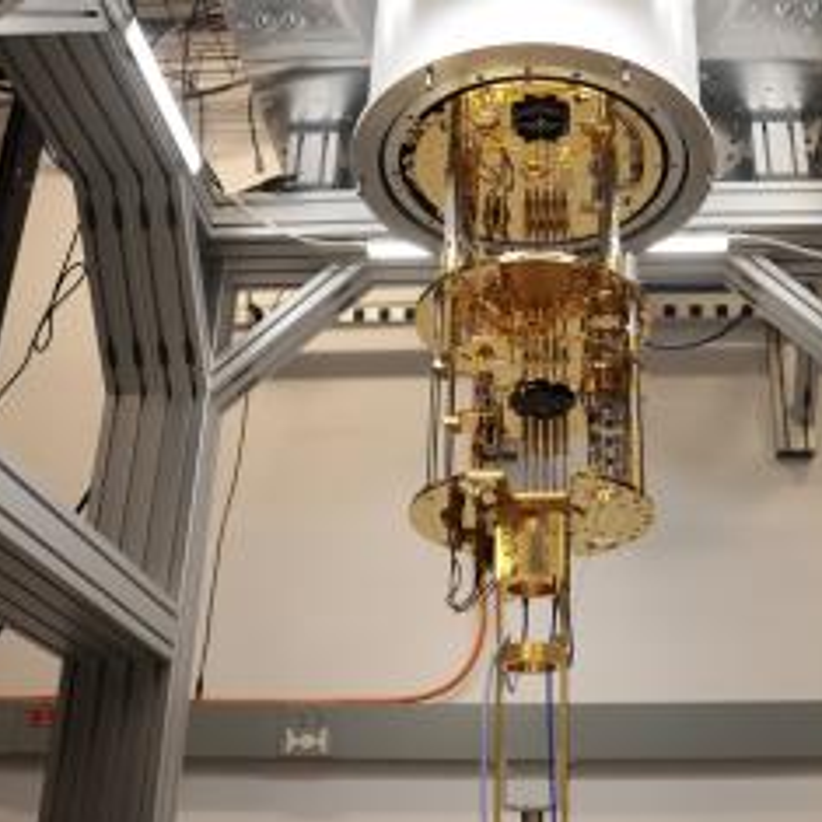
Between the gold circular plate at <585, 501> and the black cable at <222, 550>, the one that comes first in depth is the gold circular plate.
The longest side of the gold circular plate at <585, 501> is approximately 0.3 m.
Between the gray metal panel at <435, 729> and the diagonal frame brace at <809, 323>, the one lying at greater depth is the gray metal panel.
